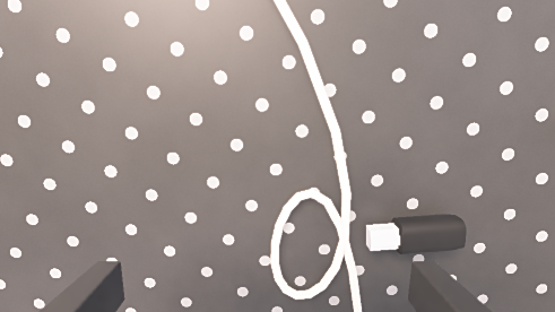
How far does the camera sit from the spot at [166, 130]? A rough figure will do. Answer: 6 inches
What's the z-distance of the plug located at [418, 234] from the camera? A rough figure will do. Answer: 6 inches
What's the camera depth reading for the spot at [257, 120]? A rough figure will do. Answer: 6 inches
What depth does the camera see the spot at [512, 15] at? A rough figure will do. Answer: 6 inches
Looking at this photo, what's the depth of the spot at [374, 227]? A rough figure will do. Answer: 6 inches
depth of the spot at [447, 93]
A rough figure will do. Answer: 6 inches
Is the spot at [1, 44] less than 3 inches away from where the picture was taken? (yes/no) Answer: No
dist the plug located at [418, 234] to the spot at [166, 130]? A rough figure will do. Answer: 5 inches
